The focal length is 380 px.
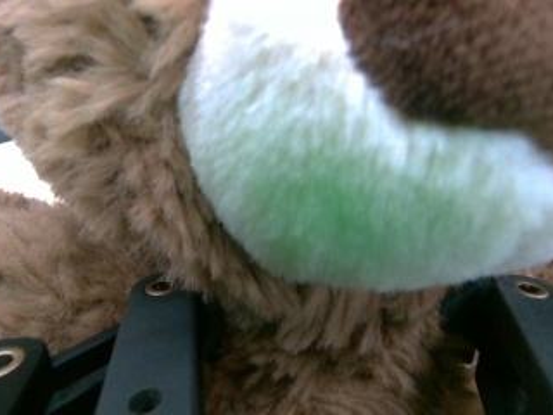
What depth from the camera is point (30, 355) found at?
5.8cm

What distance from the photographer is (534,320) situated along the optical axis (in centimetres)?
6.1

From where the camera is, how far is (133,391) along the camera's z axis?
0.051 meters

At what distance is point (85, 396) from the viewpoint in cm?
6.5

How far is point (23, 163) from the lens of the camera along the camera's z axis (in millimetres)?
363

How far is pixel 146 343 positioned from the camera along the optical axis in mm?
60

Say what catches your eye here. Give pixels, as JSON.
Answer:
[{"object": "teddy bear", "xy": [339, 199]}]

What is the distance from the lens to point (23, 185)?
1.121ft
